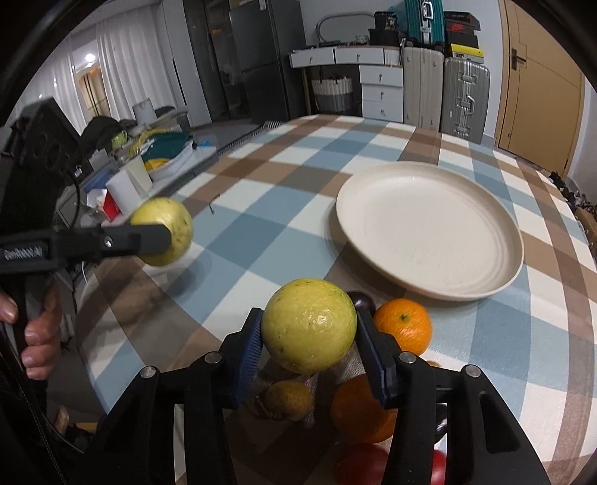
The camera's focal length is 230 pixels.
Which is more close to camera, the spot at (300, 297) or the spot at (177, 222)? Use a full sentence. Answer: Weighing the spot at (300, 297) against the spot at (177, 222) for camera distance, the nearer is the spot at (300, 297).
Depth ordering question: the spot at (326, 99) in front of the spot at (274, 171) relative to the camera? (yes/no) Answer: no
If I'm looking through this camera, how far away is the spot at (291, 357)? Roughly is fine. Use a full sentence. Answer: The estimated depth of the spot at (291, 357) from the camera is 9 cm.
Which of the spot at (321, 310) and the spot at (145, 346) is at the greater distance from the camera? Use a full sentence. Answer: Of the pair the spot at (321, 310) and the spot at (145, 346), the one farther out is the spot at (145, 346).
Now find how far the spot at (291, 357) is from the spot at (326, 99). Roughly is fine. Use a full sentence. Answer: The distance of the spot at (326, 99) from the spot at (291, 357) is about 203 cm.
Judging from the image, how far is the spot at (177, 222) from the spot at (300, 297)? Roughly is fine. Use a full sentence. Answer: A string stretched from the spot at (177, 222) to the spot at (300, 297) would measure 9 cm.
